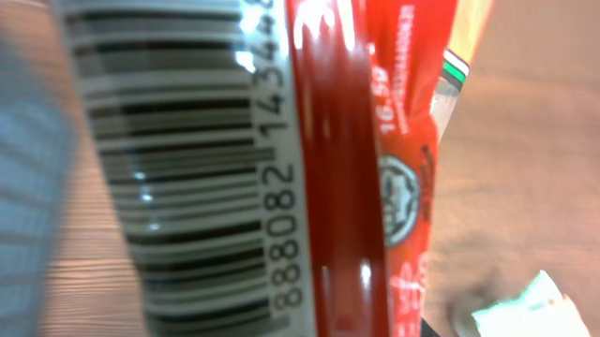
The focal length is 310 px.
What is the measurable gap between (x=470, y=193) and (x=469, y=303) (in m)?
0.189

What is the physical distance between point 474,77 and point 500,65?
0.055m

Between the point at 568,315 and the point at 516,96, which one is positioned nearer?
the point at 568,315

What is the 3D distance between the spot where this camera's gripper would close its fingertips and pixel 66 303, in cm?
41.8

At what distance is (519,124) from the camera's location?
2.070 feet

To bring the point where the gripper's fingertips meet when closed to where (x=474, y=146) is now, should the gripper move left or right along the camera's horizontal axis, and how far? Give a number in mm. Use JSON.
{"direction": "right", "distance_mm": 336}

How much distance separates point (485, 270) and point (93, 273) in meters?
0.593

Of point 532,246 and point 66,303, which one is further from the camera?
point 532,246

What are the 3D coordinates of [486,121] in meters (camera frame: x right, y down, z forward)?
(0.374, -0.098, 0.611)

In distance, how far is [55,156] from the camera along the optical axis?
40.3cm

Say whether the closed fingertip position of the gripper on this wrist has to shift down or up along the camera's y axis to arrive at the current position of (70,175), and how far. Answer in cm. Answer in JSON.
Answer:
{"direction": "up", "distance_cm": 2.6}

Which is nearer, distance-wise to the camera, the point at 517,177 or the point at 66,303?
the point at 66,303

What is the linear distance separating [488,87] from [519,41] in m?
0.098

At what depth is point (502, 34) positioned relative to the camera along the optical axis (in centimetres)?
58.4

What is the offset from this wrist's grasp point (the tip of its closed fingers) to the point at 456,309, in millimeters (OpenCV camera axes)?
(248, 189, 386)

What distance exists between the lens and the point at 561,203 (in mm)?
594

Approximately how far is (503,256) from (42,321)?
0.685m

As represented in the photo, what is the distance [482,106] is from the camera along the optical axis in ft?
2.033

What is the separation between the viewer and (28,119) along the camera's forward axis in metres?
0.402

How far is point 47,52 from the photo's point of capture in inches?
17.78

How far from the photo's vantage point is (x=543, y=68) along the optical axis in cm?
65.4

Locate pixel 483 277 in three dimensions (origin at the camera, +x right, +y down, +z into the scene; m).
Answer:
(0.306, 0.182, 0.508)

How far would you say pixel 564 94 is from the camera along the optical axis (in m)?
0.691

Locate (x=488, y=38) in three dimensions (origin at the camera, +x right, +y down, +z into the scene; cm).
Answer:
(36.3, -25.4, 58.3)

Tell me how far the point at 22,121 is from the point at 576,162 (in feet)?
3.217

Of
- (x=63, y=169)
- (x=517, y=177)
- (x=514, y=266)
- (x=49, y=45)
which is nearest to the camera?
(x=63, y=169)

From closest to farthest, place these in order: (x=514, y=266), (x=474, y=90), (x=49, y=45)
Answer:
(x=49, y=45) → (x=514, y=266) → (x=474, y=90)
